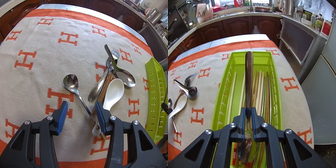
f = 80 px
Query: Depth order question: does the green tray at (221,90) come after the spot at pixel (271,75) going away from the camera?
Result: no
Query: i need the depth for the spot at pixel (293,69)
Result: 75 centimetres
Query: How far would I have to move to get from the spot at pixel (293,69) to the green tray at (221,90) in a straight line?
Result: 80 centimetres
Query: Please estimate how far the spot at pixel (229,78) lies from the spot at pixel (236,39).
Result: 29 centimetres
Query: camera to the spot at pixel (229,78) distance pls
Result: 19 centimetres
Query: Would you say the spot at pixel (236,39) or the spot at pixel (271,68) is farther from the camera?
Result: the spot at pixel (236,39)
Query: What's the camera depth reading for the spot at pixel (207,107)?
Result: 17 centimetres
